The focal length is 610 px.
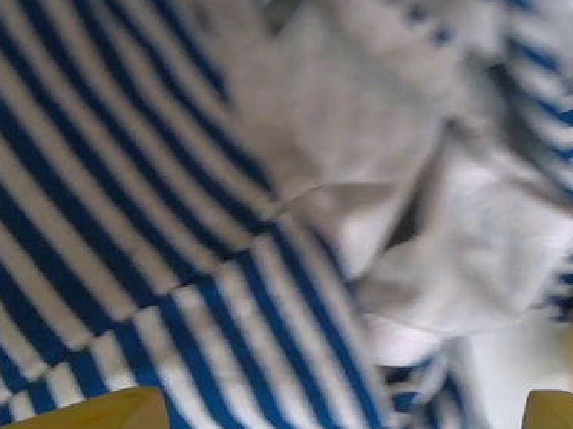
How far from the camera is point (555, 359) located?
0.739 ft

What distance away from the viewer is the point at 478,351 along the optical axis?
217 millimetres

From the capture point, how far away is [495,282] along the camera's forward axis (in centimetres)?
17.0

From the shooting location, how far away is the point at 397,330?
164mm

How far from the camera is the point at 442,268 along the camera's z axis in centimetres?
16.6

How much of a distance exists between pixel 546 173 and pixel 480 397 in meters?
0.09

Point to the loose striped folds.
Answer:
(155,209)

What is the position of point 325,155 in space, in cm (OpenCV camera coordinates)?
(1.1, -1.6, 16.1)

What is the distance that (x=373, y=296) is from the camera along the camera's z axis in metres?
0.16

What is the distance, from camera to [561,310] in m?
0.22

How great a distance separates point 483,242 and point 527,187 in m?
0.02

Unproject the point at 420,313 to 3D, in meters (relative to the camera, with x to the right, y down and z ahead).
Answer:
(0.037, 0.027, 0.164)

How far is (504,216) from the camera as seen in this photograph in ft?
0.55
